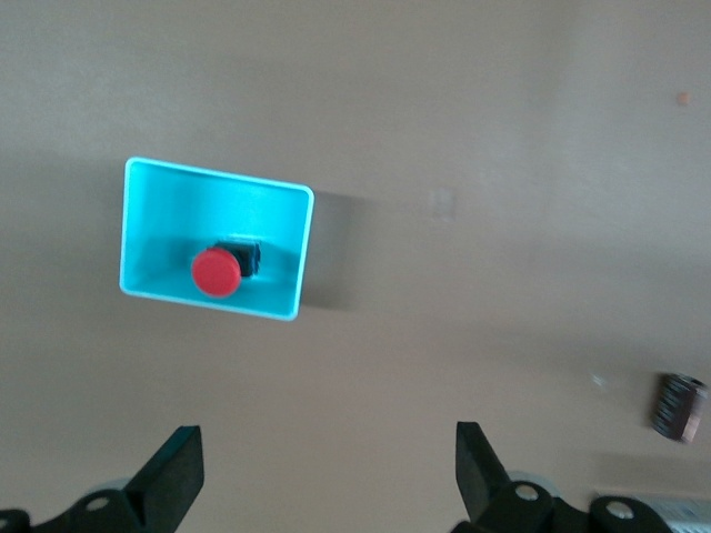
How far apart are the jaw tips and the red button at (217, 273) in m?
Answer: 0.210 m
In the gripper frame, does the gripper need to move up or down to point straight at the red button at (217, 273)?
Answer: up
